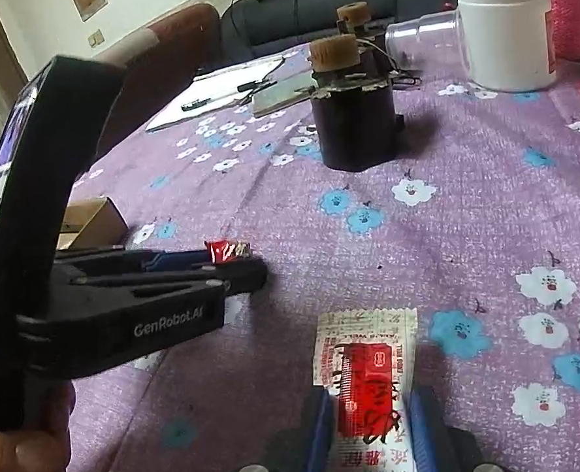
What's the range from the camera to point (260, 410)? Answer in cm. about 16.5 centimeters
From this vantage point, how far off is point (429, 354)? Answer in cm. about 15.3 centimeters
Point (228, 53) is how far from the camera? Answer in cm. about 160.7 centimeters
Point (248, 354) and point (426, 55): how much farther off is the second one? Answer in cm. about 17.2 centimeters
